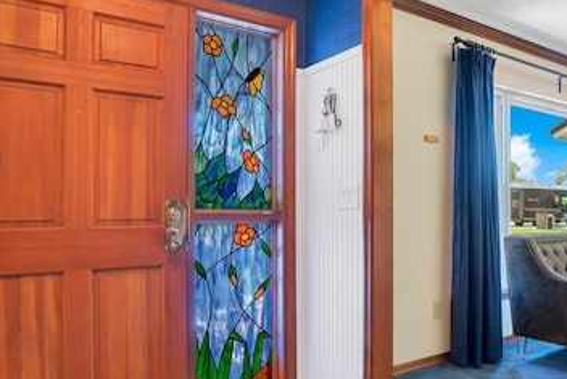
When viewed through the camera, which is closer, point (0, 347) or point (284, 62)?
point (0, 347)

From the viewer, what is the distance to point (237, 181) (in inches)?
110

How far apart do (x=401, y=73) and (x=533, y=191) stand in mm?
1864

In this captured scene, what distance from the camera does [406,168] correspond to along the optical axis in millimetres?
3488

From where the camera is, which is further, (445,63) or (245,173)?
(445,63)

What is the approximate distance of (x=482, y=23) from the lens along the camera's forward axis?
3.79 meters

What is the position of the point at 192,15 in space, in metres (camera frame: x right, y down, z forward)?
(-0.43, -0.85, 2.62)

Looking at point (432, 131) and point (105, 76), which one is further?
point (432, 131)

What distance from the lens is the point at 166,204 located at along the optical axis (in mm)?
2505

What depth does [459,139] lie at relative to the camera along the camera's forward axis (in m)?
3.54

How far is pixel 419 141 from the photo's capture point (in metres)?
3.54

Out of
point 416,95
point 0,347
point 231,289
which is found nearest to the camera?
point 0,347

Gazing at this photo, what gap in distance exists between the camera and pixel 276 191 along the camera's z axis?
112 inches

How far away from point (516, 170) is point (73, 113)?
3483 mm

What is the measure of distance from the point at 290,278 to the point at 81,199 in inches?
43.6

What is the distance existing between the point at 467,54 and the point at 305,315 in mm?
2240

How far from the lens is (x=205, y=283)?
270cm

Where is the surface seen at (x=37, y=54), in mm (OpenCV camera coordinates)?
(-1007, -560, 2311)

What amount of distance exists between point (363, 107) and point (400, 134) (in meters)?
1.13

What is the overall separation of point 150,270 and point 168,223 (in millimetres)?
232

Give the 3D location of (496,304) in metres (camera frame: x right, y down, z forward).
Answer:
(1.58, 0.85, 3.50)

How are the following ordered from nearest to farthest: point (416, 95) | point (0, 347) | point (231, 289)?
point (0, 347)
point (231, 289)
point (416, 95)

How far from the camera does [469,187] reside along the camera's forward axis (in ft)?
11.4
